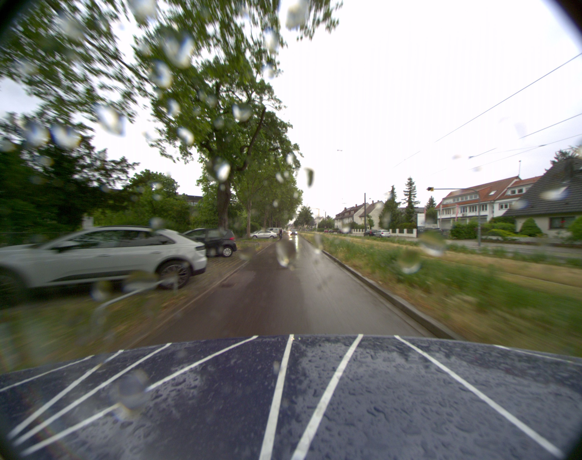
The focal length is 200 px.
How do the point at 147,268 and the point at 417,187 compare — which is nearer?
the point at 147,268

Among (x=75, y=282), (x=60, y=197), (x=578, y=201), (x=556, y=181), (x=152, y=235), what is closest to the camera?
(x=75, y=282)

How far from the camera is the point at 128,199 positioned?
11380mm

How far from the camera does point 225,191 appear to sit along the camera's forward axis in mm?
13233

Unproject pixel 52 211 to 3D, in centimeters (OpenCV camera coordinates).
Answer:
(-1040, -90, 888)

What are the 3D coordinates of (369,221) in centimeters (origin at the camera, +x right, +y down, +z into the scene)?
(2154, -313, 5705)

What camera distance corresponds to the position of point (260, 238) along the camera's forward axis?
29523 mm

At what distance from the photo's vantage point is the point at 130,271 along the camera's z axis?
4.77 metres

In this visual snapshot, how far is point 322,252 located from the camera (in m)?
13.7

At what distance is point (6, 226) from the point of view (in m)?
6.67

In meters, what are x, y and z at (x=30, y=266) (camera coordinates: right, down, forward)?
(-5.01, 0.66, 3.91)

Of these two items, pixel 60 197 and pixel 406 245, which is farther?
pixel 406 245

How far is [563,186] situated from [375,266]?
1119 inches

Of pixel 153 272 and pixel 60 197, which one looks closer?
pixel 153 272

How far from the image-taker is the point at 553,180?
22434 mm

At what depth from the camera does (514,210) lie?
23431mm

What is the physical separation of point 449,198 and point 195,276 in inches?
2892

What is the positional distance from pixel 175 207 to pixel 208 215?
10.1 meters

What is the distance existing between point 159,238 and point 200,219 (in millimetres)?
21748

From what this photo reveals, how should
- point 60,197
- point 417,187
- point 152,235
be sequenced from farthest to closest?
point 417,187 > point 60,197 > point 152,235

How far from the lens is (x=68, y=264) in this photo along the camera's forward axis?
4.20 metres

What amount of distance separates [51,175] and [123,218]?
4.52m

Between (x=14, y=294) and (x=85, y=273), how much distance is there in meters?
0.98
